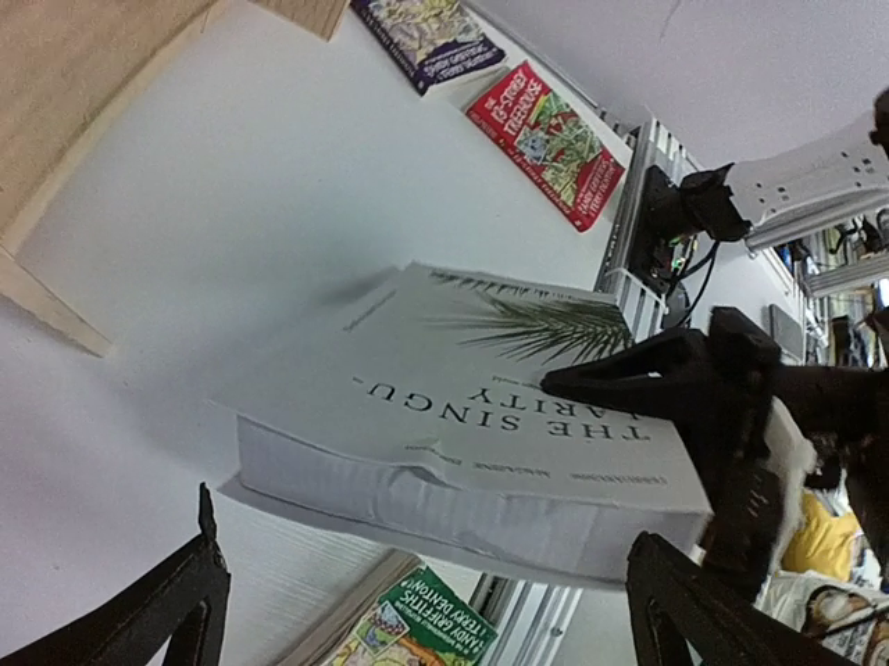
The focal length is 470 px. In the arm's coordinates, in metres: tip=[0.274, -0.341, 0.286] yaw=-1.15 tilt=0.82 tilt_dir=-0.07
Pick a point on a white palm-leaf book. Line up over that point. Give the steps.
White palm-leaf book: at (409, 422)
Where the gripper would land: (338, 520)
Error right in the picture ≈ 0.023 m
Error up in the picture ≈ 0.036 m
Picture right, in the arm's axes = (cos(yaw), sin(yaw)) = (cos(-1.15), sin(-1.15)) = (0.408, -0.913)
Picture up, in the arm's axes = (-sin(yaw), cos(yaw)) = (0.913, 0.408)
Move = error right · picture right + error up · picture up = 0.023 · (0.408, -0.913) + 0.036 · (0.913, 0.408) = (0.042, -0.006) m
Goal = tip + move = (0.274, -0.341) + (0.042, -0.006) = (0.316, -0.347) m
Distance to move = √(0.042² + (-0.006)²) = 0.042 m
Lined up to begin with (within 0.02 m)? 0.042 ≥ 0.02, so no
